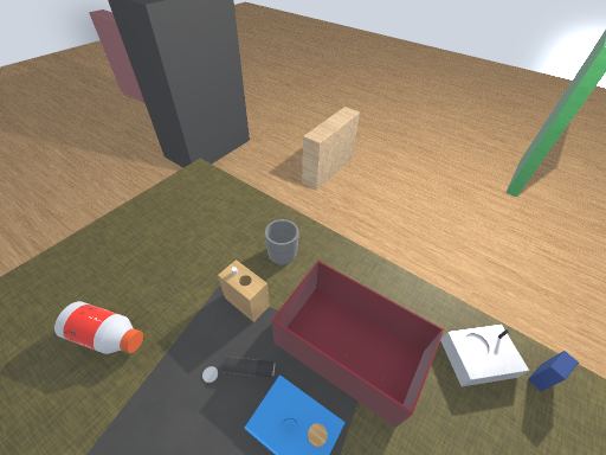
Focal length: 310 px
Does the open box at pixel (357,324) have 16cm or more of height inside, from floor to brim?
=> No
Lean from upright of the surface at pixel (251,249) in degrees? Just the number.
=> 90
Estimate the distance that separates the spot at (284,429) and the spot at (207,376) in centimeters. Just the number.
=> 13
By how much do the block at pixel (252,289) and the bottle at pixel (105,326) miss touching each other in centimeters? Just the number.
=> 12
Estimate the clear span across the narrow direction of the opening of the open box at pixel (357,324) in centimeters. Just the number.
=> 11
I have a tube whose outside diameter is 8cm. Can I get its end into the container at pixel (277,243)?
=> No
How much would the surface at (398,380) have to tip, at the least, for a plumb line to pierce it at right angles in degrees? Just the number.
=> 0
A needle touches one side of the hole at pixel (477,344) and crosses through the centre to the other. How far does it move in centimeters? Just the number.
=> 3
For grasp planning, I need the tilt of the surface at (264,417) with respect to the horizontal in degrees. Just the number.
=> 0
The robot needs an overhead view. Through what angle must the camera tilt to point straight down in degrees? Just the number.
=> 42
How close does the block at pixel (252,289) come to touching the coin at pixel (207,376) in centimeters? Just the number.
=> 8
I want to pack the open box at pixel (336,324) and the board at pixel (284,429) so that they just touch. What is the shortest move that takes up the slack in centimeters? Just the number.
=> 3
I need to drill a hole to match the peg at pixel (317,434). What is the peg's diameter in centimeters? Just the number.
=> 2
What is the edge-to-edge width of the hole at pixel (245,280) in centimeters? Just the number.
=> 2
